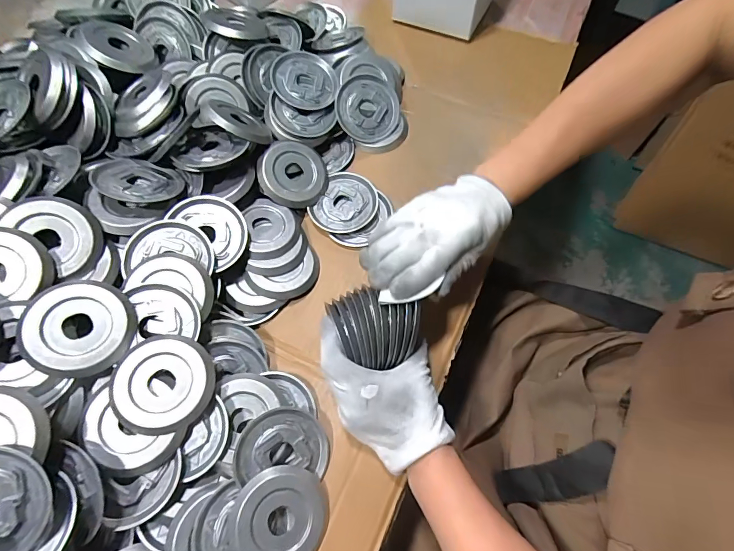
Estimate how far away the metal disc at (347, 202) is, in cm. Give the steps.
Opposite edges: (307, 209), (378, 208)
True size ~ 8.6 cm
Apparent size = sqrt((378 - 307)**2 + (209 - 208)**2) = 71 px
Focal length ~ 380 px
Depth = focal length * true size / apparent size = 380 * 8.6 / 71 = 46.0 cm
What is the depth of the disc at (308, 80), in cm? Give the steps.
Opposite edges: (270, 79), (337, 79)
True size ~ 8.6 cm
Apparent size = 337 - 270 = 67 px
Depth = focal length * true size / apparent size = 380 * 8.6 / 67 = 48.8 cm
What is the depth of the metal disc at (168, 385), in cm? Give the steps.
Opposite edges: (109, 386), (215, 385)
True size ~ 9.4 cm
Apparent size = sqrt((215 - 109)**2 + (386 - 385)**2) = 106 px
Depth = focal length * true size / apparent size = 380 * 9.4 / 106 = 33.7 cm
